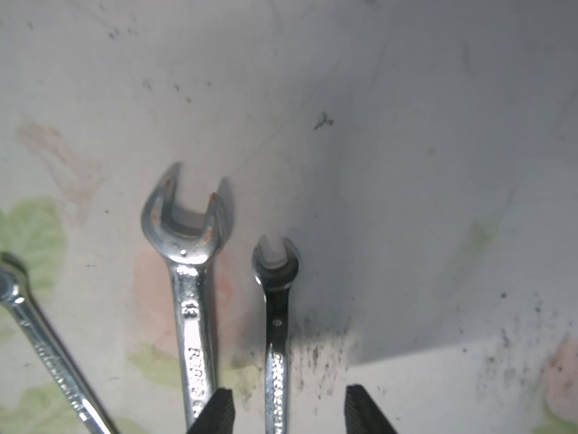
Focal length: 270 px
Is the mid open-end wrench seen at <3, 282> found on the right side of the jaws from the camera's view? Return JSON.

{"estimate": false}

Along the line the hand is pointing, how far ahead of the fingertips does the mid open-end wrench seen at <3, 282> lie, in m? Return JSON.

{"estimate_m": 0.016}

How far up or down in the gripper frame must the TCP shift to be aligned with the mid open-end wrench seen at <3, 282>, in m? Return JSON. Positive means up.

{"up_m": 0.034}

